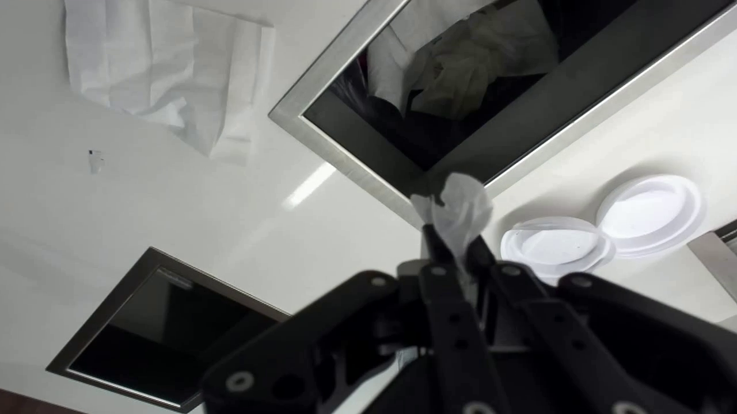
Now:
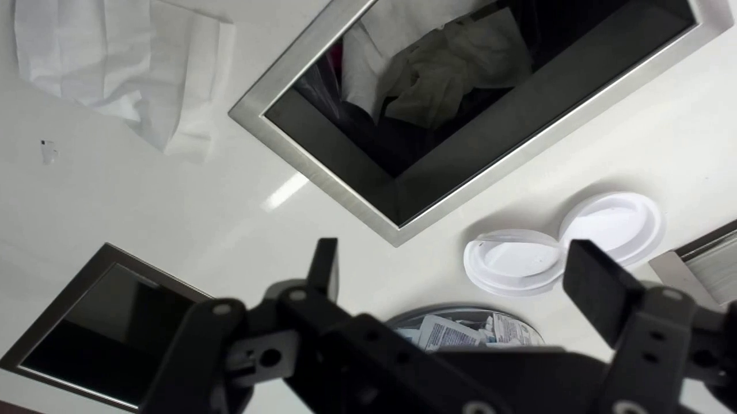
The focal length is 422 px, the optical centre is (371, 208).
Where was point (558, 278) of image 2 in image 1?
[597, 264]
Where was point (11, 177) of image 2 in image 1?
[60, 187]
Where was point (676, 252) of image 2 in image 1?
[715, 232]
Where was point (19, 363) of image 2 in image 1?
[68, 367]
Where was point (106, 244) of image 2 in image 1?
[150, 248]
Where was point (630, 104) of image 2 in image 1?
[669, 86]
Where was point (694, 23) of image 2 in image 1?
[732, 2]
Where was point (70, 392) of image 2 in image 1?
[116, 393]
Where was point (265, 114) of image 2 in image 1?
[303, 114]
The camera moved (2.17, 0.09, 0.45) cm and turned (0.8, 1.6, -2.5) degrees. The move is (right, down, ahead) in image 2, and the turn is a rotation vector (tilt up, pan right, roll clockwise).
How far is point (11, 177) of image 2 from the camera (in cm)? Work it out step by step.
Match in image 1: (60, 187)
Lens distortion: small
Corrected for the turn = (60, 187) rotated by (-0.8, -1.6, 2.5) degrees = (43, 178)
Parallax in x = 43 − 11 = 32 px
Pixels from centre = 43 − 371 = -328 px
Depth = (focal length × move right − pixels from centre × move ahead) ÷ parallax = (422 × 2.17 − (-328) × 0.45) ÷ 32 = (915.74 − (-147.6)) ÷ 32 = 1063.34 ÷ 32 = 33.2 cm
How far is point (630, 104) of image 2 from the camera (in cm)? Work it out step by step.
Match in image 1: (669, 86)
Lens distortion: small
Corrected for the turn = (669, 86) rotated by (-0.8, -1.6, 2.5) degrees = (655, 107)
Parallax in x = 655 − 630 = 25 px
Pixels from centre = 655 − 371 = 284 px
Depth = (focal length × move right − pixels from centre × move ahead) ÷ parallax = (422 × 2.17 − 284 × 0.45) ÷ 25 = (915.74 − 127.8) ÷ 25 = 787.94 ÷ 25 = 31.5 cm
